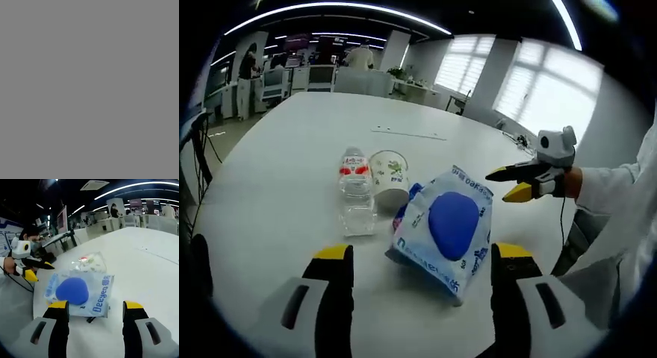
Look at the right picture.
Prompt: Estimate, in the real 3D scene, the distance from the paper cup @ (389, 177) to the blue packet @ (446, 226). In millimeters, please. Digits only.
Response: 106

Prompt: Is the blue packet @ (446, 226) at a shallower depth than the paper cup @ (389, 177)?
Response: Yes.

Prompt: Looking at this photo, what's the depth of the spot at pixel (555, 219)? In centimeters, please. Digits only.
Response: 41.6

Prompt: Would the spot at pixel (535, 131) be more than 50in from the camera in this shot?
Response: Yes.

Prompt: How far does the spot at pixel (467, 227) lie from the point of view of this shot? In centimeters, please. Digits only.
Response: 20.6

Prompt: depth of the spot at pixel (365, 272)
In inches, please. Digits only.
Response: 6.2

